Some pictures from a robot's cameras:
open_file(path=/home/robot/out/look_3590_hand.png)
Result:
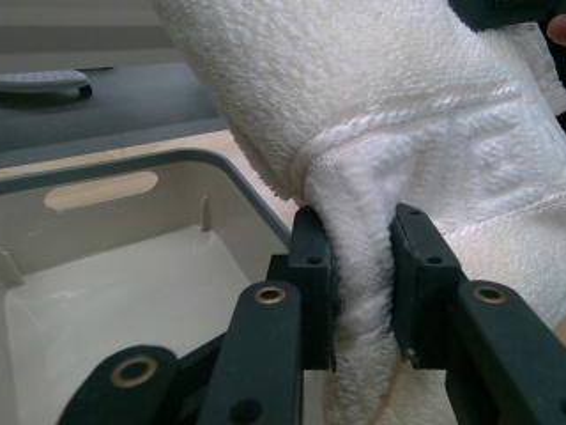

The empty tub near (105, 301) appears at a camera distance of 12.6 inches.
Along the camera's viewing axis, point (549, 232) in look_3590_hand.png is 4.7 inches out.
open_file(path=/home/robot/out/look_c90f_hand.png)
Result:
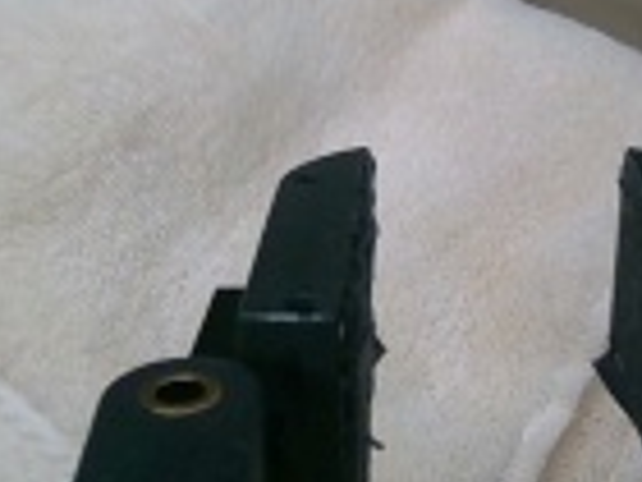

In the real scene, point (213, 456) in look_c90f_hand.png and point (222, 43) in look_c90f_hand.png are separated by 4.9 inches, point to point.
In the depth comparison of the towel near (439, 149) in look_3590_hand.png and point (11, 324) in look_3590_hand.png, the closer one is the towel near (439, 149) in look_3590_hand.png.
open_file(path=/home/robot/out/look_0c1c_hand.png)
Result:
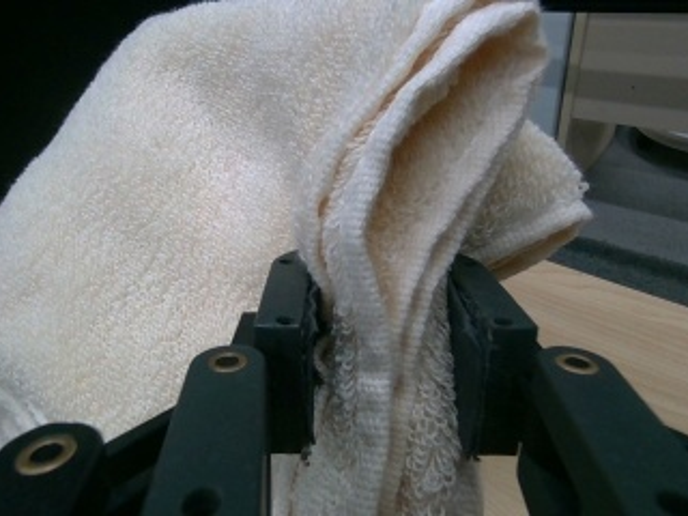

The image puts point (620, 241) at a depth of 52.6 inches.
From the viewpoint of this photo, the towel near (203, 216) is 5.0 inches away.
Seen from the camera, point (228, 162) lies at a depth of 5.1 inches.
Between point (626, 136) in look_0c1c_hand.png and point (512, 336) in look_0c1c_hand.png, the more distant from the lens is point (626, 136) in look_0c1c_hand.png.
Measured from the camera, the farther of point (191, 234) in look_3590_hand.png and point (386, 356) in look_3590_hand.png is point (191, 234) in look_3590_hand.png.
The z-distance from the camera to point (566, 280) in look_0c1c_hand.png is 17.7 inches.
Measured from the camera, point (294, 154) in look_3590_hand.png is 3.6 inches away.
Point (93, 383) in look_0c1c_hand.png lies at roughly 4.6 inches from the camera.
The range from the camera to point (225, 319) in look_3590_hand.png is 12.5 inches.
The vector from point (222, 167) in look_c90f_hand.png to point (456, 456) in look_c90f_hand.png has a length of 2.4 inches.
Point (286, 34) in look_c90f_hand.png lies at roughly 7.1 inches from the camera.
